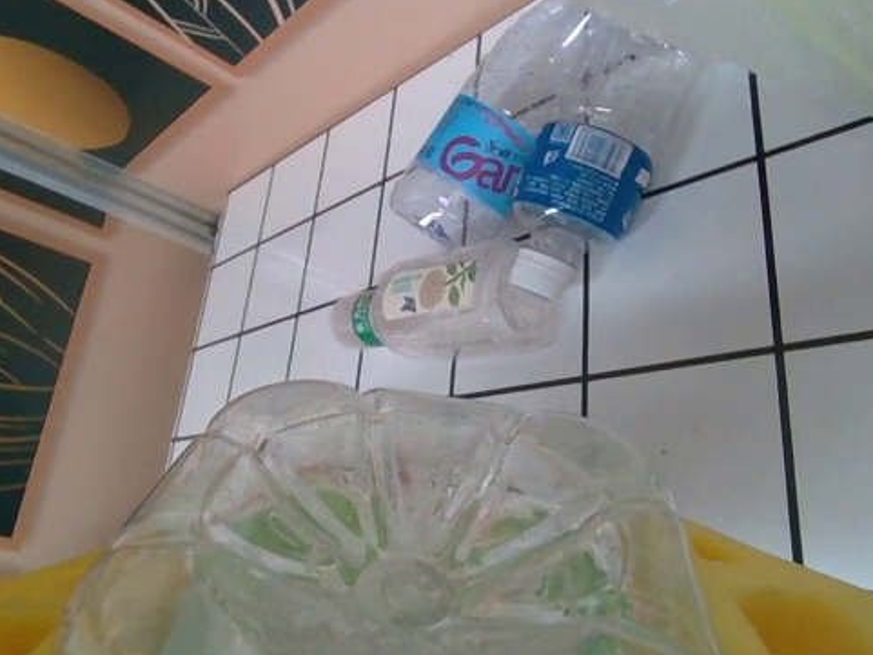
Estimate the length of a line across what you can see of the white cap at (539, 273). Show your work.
Real size ≈ 2.9 cm
Endpoints: (516, 264), (566, 285)
Apparent size = √((566 - 516)² + (285 - 264)²) = 54 px
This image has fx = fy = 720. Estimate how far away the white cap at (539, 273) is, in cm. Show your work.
Depth = focal length × real size / apparent size = 720 × 2.9 / 54 = 38.7 cm
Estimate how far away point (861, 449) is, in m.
0.277
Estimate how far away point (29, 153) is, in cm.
78.9
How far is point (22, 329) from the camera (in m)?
0.762
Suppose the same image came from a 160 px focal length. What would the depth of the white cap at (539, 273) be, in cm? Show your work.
Depth = focal length × real size / apparent size = 160 × 2.9 / 54 = 8.6 cm
